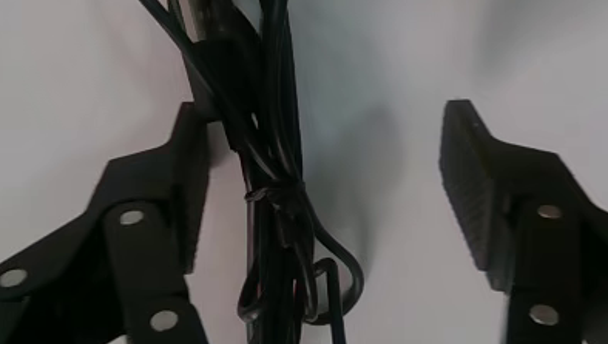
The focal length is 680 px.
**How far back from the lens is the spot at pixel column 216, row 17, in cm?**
15.1 cm

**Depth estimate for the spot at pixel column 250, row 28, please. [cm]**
15.7 cm

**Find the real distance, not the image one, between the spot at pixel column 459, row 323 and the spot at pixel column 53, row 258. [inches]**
4.9 in

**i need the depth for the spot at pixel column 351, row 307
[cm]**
17.8 cm

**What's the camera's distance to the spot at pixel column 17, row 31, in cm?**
15.2 cm

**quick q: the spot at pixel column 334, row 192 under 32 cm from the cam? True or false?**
True

